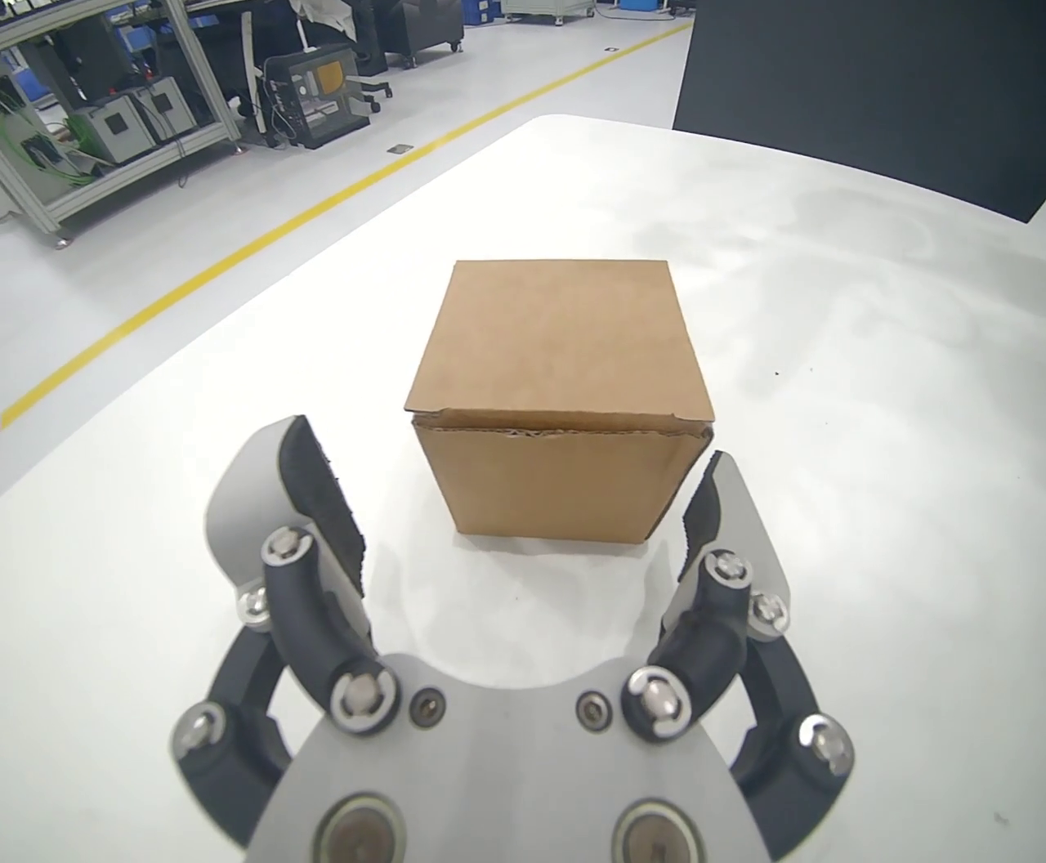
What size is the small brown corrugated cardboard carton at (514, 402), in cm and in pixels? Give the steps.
Physical size ≈ 8.3 cm
Endpoints: (407, 402), (709, 402)
Size in pixels = 709 − 407 = 302 px
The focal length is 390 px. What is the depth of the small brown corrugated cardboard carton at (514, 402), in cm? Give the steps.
Depth = focal length × physical size ÷ size in pixels = 390 × 8.3 ÷ 302 = 10.7 cm
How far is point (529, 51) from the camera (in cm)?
342.8
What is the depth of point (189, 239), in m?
1.672
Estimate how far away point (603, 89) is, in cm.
265.3
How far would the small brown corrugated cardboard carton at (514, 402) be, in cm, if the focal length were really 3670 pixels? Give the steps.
Depth = focal length × physical size ÷ size in pixels = 3670 × 8.3 ÷ 302 = 100.9 cm
